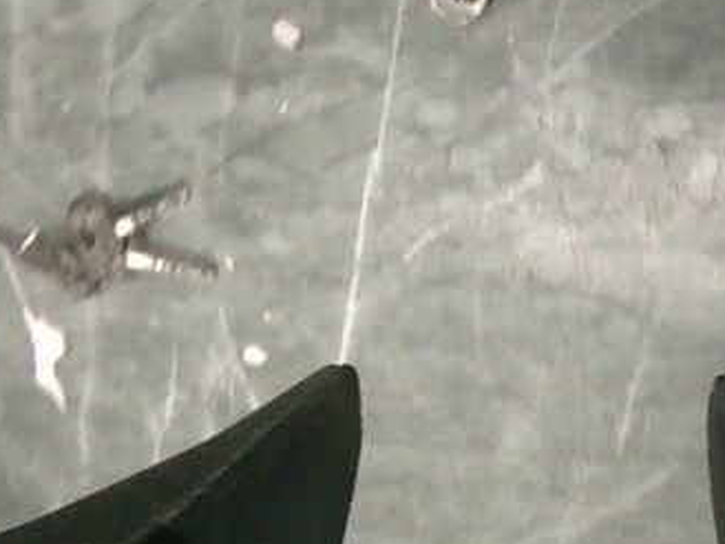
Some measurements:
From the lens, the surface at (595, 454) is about 236 mm away.
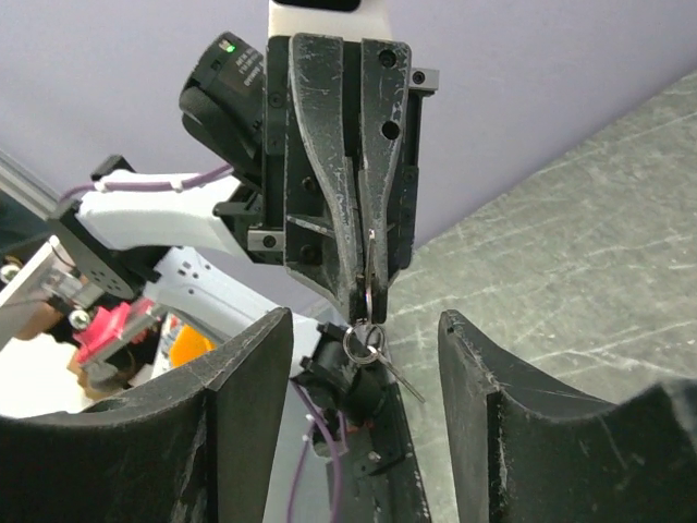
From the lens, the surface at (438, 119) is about 739 mm away.
